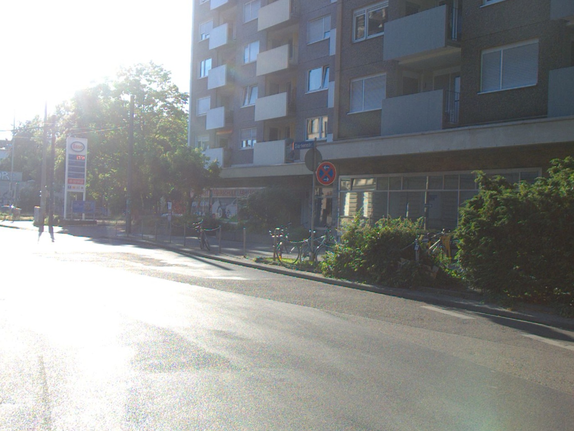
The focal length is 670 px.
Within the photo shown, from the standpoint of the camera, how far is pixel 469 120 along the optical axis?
75.4 feet

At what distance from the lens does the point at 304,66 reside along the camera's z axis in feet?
132

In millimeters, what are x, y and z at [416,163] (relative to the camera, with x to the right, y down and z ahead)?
(4764, -1814, 24913)

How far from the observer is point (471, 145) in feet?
69.0

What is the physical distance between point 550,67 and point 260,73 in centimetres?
2471

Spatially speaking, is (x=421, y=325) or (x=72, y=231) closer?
(x=421, y=325)

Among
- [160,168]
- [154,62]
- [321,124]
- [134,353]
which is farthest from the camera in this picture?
[154,62]

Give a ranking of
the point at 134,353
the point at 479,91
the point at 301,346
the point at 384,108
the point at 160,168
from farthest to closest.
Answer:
the point at 160,168, the point at 384,108, the point at 479,91, the point at 301,346, the point at 134,353

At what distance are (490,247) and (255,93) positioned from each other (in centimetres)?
3467

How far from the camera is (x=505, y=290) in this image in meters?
12.1

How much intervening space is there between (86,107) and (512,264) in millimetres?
56787

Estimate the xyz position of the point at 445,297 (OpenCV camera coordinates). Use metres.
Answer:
(2.95, 1.45, 12.71)

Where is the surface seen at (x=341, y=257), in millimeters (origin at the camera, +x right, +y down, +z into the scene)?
(1321, 988, 16514)

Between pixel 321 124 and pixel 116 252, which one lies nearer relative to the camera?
pixel 116 252

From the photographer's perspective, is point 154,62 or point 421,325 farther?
point 154,62

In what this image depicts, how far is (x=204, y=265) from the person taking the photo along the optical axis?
1940 cm

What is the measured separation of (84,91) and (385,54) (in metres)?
48.2

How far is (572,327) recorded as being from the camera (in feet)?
33.5

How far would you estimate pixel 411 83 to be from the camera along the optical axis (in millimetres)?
26514

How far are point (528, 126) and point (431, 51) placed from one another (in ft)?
20.3

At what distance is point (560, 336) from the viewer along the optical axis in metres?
9.16

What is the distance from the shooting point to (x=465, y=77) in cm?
2311

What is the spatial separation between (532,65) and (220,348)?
55.8 feet
